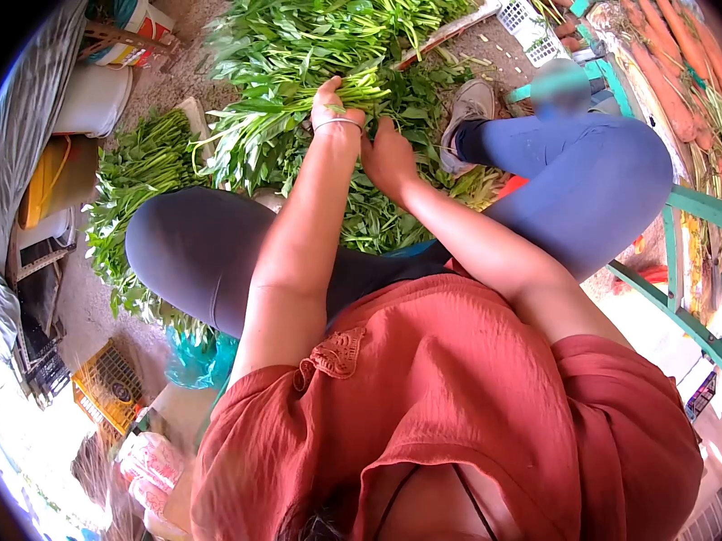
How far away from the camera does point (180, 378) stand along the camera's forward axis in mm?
676

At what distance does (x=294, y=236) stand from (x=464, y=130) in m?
0.39

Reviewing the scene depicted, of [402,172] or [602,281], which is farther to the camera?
[602,281]

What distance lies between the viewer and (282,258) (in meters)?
0.27

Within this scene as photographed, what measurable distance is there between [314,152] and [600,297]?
37.72 inches

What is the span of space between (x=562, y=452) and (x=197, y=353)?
0.84 m

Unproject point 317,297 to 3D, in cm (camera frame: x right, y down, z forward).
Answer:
(-4.6, 2.9, 29.2)

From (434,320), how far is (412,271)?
11.1 centimetres

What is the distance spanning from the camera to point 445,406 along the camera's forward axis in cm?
13.8

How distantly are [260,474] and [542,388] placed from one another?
0.562 ft

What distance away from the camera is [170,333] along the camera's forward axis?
72.3 centimetres

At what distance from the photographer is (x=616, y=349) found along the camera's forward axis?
0.378 feet

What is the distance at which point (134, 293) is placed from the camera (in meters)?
0.58

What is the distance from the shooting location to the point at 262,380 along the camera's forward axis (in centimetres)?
18.9

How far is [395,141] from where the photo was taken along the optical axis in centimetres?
33.9

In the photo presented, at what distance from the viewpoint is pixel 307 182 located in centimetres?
28.8

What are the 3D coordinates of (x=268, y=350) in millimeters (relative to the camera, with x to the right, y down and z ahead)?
(-76, 65, 213)

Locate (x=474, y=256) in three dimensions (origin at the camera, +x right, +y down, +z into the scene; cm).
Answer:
(12.5, -1.6, 28.9)

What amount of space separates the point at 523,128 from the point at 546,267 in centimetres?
23.4
